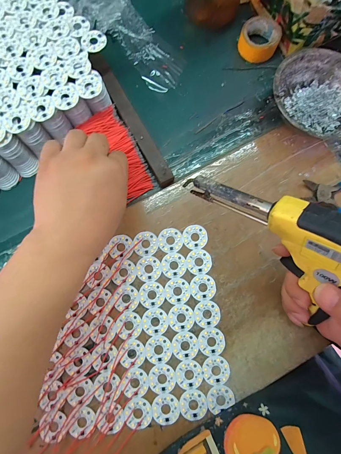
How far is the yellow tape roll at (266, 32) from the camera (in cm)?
34.7
